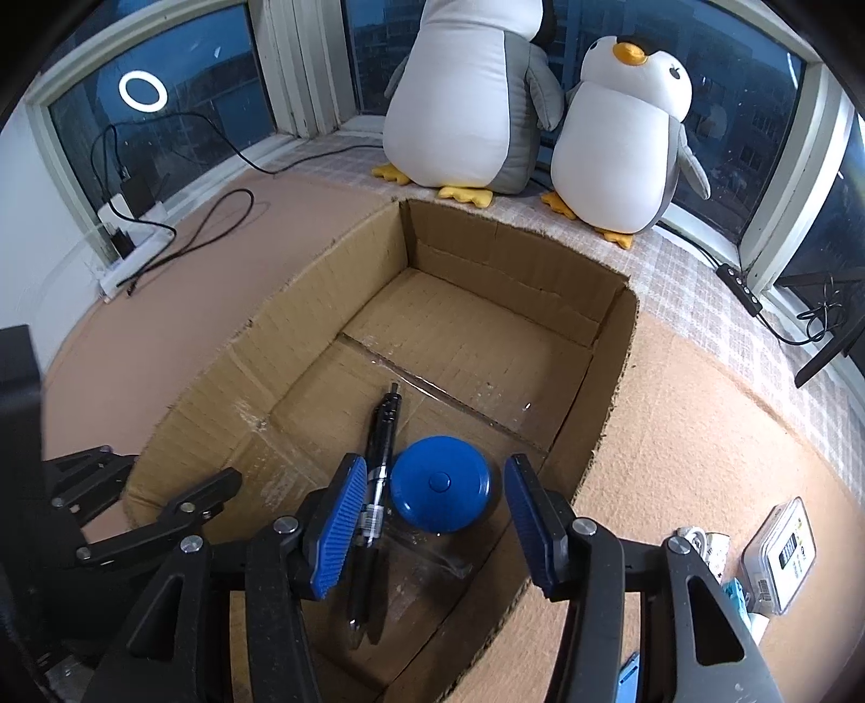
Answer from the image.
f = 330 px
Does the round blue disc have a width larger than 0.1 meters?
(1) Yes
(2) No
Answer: (2)
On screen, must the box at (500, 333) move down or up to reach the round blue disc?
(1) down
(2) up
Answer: (1)
